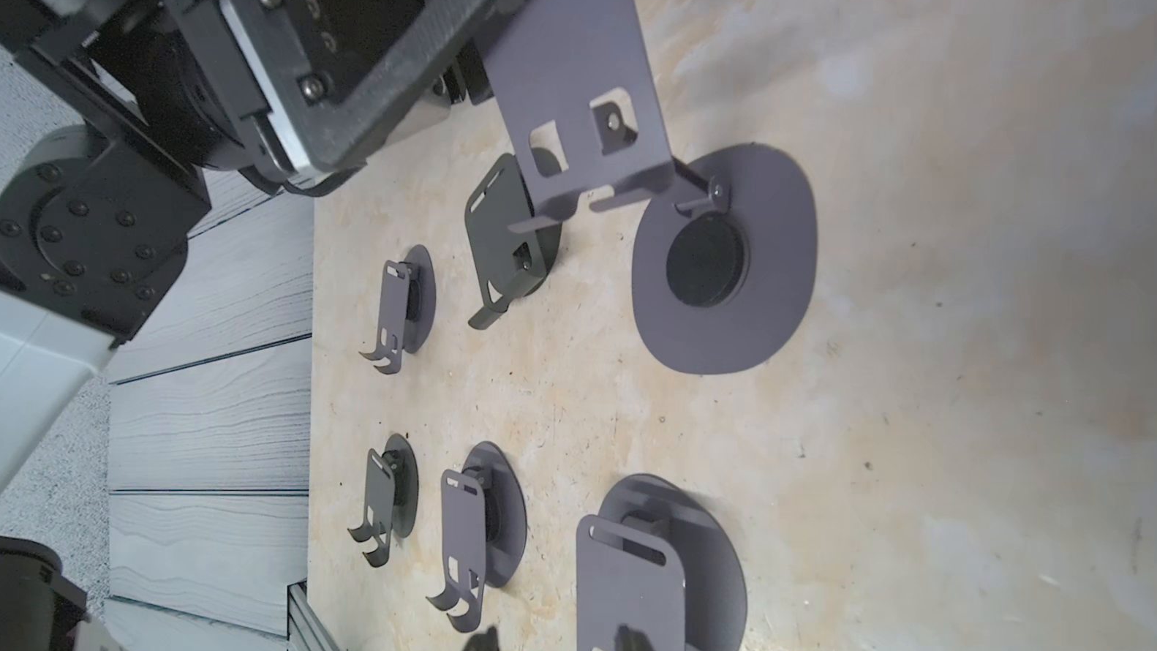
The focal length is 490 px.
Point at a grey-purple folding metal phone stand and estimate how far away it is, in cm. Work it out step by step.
Position in the image: (659, 575)
Endpoints: (576, 597), (745, 618)
Span in pixels = √((745 - 576)² + (618 - 597)²) = 170 px
True span ≈ 7.2 cm
Depth = focal length · true span / span in pixels = 490 · 7.2 / 170 = 20.8 cm
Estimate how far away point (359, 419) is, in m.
0.524
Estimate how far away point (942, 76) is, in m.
0.141
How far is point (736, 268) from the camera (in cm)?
18.5
